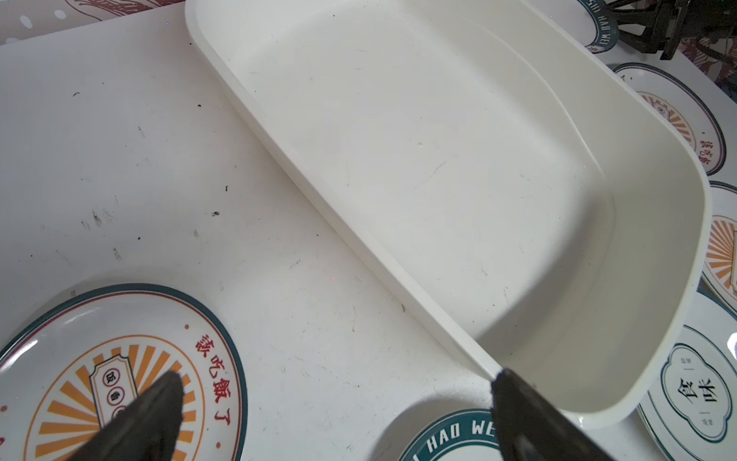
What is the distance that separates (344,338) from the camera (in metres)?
0.28

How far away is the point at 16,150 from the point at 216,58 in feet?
0.69

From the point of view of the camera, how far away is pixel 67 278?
0.23m

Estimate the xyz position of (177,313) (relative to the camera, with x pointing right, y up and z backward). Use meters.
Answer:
(-0.152, -0.061, -0.242)

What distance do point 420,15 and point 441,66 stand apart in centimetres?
7.3

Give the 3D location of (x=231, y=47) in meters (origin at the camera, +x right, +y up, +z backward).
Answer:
(-0.143, 0.178, -0.303)

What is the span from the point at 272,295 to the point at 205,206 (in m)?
0.10

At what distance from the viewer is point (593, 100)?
36.4 cm

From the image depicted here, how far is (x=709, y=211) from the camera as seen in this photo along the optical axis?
1.024ft

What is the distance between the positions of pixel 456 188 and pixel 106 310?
1.109 ft

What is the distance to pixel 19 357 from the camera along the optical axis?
205 millimetres

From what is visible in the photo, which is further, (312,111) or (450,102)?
(450,102)

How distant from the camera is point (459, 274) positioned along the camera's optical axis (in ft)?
1.07

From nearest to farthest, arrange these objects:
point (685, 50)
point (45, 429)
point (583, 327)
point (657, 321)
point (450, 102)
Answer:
point (45, 429), point (657, 321), point (583, 327), point (450, 102), point (685, 50)

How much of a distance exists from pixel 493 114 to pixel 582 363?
26.6cm

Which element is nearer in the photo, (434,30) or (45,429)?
(45,429)

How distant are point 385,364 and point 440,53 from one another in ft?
1.18

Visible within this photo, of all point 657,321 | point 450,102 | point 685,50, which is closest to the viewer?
point 657,321

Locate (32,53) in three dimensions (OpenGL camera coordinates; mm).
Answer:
(-345, 169, -277)

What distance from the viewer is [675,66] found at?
557 mm

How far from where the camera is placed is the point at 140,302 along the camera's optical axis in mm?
236

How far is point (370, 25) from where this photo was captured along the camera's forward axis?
39.8 cm
